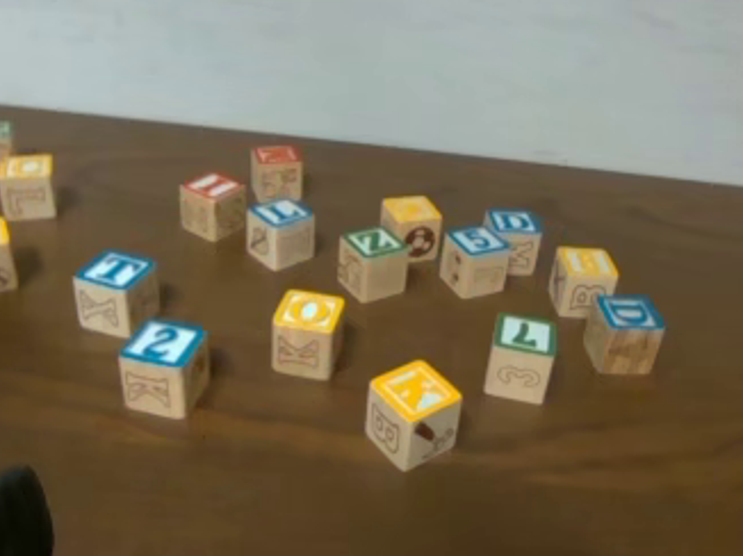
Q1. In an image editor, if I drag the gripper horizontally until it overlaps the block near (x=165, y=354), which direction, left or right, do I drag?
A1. left

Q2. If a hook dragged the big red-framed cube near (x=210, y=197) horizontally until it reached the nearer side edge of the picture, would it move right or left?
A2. left

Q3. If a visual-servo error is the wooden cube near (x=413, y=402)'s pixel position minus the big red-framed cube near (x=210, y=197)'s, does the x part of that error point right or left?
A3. right

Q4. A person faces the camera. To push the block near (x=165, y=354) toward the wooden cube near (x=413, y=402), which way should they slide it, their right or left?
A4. left

